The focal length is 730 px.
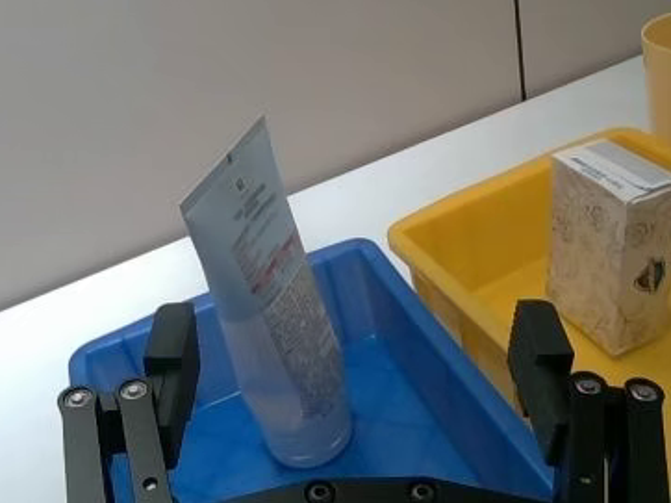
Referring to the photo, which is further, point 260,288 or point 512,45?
point 512,45

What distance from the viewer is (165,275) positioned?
520 millimetres

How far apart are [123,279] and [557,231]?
1.002 ft

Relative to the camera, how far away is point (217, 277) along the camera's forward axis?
0.27m

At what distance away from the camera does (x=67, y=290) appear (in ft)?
1.72

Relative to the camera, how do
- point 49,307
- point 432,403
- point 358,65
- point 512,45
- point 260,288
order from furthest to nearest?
point 512,45
point 358,65
point 49,307
point 432,403
point 260,288

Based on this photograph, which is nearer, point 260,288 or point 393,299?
point 260,288

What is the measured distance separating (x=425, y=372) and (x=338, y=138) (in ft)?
0.93

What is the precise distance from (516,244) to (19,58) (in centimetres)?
33.1

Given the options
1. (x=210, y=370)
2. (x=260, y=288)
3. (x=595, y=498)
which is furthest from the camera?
(x=210, y=370)

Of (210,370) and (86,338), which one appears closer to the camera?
(210,370)

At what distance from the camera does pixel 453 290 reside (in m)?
0.35

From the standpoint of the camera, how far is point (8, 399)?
1.458ft

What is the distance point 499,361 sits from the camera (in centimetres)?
32.5

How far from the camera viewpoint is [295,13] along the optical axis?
52.1 cm

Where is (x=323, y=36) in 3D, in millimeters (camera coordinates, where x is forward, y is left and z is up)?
(539, 9, 160)

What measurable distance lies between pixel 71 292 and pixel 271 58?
0.22 meters

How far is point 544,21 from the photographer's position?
62.3 centimetres

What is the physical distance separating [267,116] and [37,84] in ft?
0.54

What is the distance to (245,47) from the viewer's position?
51.5cm

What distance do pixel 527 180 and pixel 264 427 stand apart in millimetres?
214

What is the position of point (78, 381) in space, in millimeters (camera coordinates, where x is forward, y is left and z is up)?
(375, 132, -67)

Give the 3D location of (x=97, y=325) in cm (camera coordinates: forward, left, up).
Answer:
(48.8, 16.0, -5.0)
